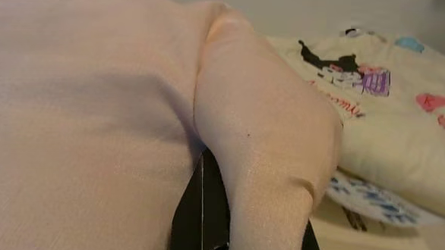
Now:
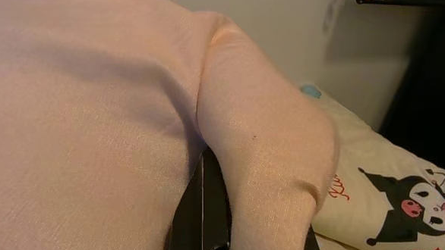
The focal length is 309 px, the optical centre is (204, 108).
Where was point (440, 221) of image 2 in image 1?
out of view
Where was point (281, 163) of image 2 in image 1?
moved
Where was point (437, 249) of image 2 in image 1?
out of view
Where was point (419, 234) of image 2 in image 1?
out of view
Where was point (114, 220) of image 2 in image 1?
moved
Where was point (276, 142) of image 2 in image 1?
moved
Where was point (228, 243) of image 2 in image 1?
on the gripper
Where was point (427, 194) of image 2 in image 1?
out of view
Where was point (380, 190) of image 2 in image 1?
out of view
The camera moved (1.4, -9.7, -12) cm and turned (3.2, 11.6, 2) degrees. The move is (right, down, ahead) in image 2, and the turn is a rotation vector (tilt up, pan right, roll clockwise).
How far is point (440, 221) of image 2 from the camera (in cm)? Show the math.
Match in image 1: out of view, so can't triangulate
Depth ≈ 64.1 cm
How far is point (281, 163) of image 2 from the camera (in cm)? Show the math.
Match in image 1: it moved, so can't triangulate
Depth ≈ 7.2 cm
